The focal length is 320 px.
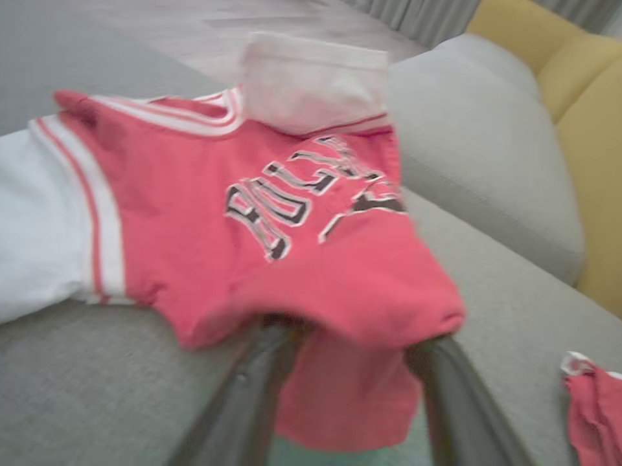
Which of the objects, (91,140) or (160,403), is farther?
(91,140)

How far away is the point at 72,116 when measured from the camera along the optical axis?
242 millimetres

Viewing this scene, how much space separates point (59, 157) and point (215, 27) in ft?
5.522

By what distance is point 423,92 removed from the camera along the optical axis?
679 mm

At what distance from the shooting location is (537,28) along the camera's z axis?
202.9 centimetres

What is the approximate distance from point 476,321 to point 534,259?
1.182 ft

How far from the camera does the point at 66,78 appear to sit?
0.299 m

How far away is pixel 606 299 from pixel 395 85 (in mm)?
553

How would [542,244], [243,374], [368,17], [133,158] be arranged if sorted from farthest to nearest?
[368,17]
[542,244]
[133,158]
[243,374]

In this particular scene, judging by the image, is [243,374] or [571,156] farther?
[571,156]

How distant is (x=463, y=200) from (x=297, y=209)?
0.380 m

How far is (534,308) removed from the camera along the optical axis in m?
0.271

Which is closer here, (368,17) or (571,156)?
(571,156)

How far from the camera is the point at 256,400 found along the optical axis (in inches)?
2.80

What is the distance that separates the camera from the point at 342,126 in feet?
1.044

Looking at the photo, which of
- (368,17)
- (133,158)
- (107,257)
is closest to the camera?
(107,257)

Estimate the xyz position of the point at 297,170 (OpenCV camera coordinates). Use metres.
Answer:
(-0.010, -0.050, 0.264)

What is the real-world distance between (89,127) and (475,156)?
54.0cm

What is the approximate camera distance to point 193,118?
277mm

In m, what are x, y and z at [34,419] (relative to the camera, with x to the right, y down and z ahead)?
(-0.112, 0.076, 0.131)

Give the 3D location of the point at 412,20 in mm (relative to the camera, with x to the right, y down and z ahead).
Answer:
(949, -1990, 3026)

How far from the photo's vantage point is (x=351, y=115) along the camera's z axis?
313 millimetres
